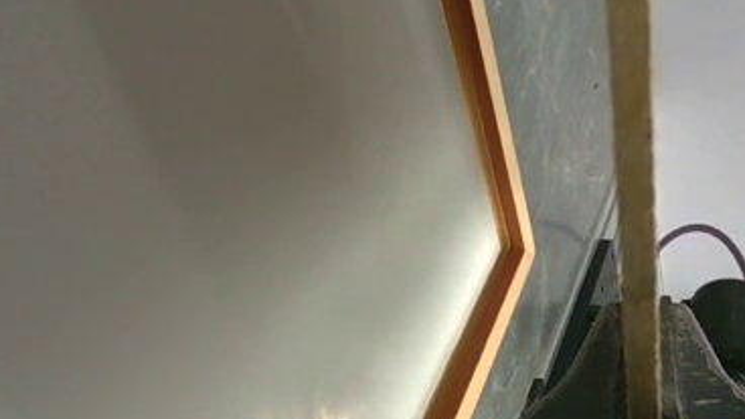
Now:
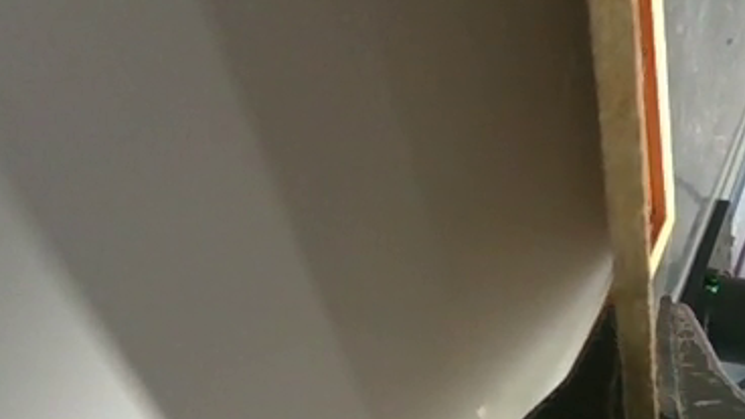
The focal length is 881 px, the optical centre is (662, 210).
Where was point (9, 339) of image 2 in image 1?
out of view
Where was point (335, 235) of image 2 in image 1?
[132, 254]
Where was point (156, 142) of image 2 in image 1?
out of view
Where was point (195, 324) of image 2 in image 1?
out of view
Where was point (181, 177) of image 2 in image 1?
out of view
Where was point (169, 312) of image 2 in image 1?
out of view
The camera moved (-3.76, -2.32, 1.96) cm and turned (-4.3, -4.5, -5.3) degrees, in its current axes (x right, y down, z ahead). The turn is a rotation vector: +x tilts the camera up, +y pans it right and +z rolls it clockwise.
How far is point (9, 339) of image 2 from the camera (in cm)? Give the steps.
Match in image 1: out of view, so can't triangulate
Depth by eye: about 13.2 cm
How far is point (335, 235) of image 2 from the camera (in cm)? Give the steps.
Match in image 1: (132, 254)
Lens distortion: small
With the camera's turn undone = (132, 254) rotated by (4.3, 4.5, 5.3) degrees = (223, 143)
Parallax in x = 223 - 335 = -112 px
Pixels from centre = 223 - 662 = -439 px
Depth = (focal length * move right - pixels from centre * move ahead) / parallax = (881 * (-3.76) - (-439) * 1.96) / (-112) = (-3312.56 - (-860.44)) / (-112) = -2452.12 / (-112) = 21.9 cm
